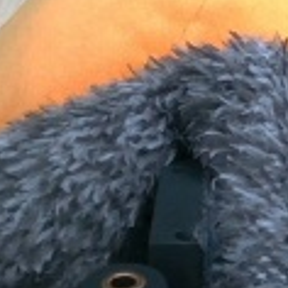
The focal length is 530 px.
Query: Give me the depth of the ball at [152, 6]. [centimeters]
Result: Estimated at 11.3 cm.
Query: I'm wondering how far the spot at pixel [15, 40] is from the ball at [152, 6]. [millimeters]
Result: It comes to 30 mm.
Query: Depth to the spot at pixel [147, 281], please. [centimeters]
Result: Maybe 6.9 cm.
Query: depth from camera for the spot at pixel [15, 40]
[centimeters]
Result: Roughly 11.8 cm from the viewpoint.
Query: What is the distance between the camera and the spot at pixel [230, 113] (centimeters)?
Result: 9.0 cm.
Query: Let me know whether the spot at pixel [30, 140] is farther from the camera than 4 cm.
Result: Yes
